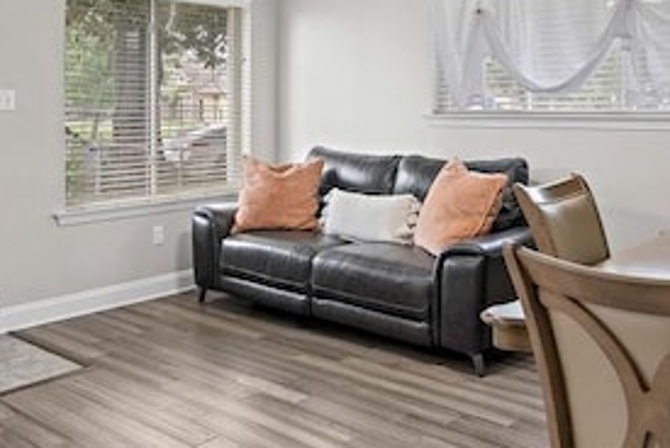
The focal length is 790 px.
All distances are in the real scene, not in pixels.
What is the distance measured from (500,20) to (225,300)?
8.32 feet

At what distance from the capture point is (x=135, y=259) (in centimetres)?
533

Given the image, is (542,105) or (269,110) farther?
(269,110)

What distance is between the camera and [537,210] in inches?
102

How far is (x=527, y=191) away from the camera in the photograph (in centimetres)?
263

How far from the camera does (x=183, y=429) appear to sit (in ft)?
10.9

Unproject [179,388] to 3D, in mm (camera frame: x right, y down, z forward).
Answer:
(-720, 748, 3777)

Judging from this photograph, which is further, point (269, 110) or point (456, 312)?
point (269, 110)

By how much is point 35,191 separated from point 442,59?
2.62 meters

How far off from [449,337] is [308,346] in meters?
0.82

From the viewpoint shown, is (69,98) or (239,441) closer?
(239,441)

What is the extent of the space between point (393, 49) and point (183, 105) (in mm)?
1541

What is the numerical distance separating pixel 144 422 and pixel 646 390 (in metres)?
2.42

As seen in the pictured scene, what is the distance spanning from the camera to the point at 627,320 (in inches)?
57.1

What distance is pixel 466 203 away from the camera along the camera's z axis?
14.2 feet

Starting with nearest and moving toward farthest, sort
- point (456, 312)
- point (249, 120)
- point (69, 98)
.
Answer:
point (456, 312)
point (69, 98)
point (249, 120)

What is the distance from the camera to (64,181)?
4900mm

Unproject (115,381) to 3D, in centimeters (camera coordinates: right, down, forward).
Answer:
(-104, 73, 388)

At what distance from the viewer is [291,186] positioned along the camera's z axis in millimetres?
5165

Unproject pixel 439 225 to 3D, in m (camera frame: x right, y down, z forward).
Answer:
(0.57, 0.00, 4.35)

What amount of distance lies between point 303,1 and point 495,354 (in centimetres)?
311

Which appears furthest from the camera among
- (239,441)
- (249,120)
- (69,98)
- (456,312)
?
(249,120)

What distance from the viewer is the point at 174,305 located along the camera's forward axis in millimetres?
5219
